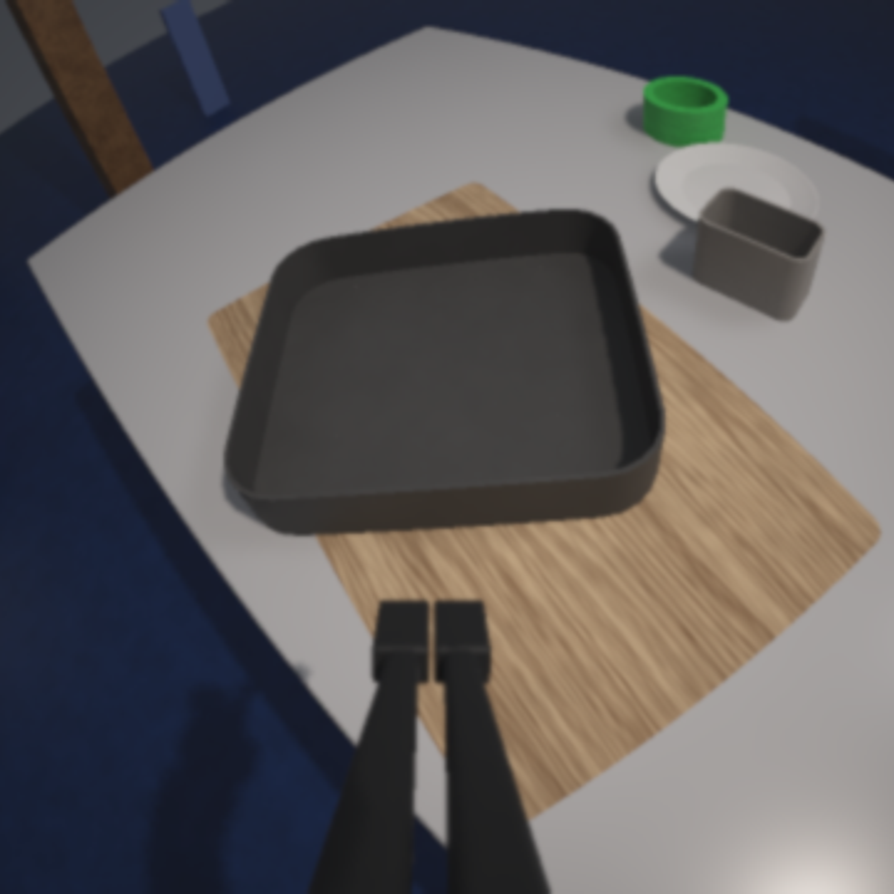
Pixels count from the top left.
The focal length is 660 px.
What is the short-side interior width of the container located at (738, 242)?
5.9 centimeters.
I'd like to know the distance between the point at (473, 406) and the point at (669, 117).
43.1 centimeters.
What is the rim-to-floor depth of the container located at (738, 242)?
6.3 centimeters.
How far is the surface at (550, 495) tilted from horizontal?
90 deg.
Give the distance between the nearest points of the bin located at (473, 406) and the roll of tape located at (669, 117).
22.9 centimeters.
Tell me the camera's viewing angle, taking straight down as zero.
36 deg.
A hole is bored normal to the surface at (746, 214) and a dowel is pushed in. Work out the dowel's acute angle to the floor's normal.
90 deg.
